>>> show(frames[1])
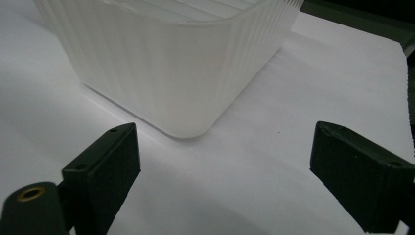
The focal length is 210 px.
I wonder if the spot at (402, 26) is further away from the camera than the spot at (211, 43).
yes
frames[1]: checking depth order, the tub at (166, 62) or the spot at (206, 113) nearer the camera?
the tub at (166, 62)
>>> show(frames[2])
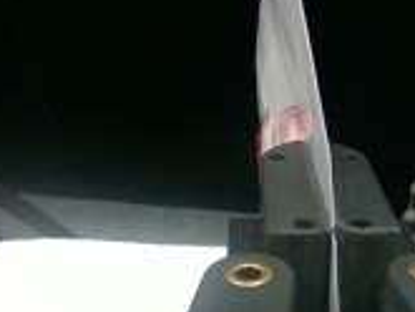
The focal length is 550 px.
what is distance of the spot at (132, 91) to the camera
130.2 centimeters
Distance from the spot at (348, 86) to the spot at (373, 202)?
105.6 centimeters
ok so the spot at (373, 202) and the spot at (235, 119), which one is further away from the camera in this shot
the spot at (235, 119)
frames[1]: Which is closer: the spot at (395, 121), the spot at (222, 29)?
the spot at (222, 29)
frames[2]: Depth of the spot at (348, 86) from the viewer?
110.5 centimeters
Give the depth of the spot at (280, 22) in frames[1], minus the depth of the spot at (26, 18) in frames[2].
-110.3 centimeters
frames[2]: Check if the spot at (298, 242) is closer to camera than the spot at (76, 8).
yes
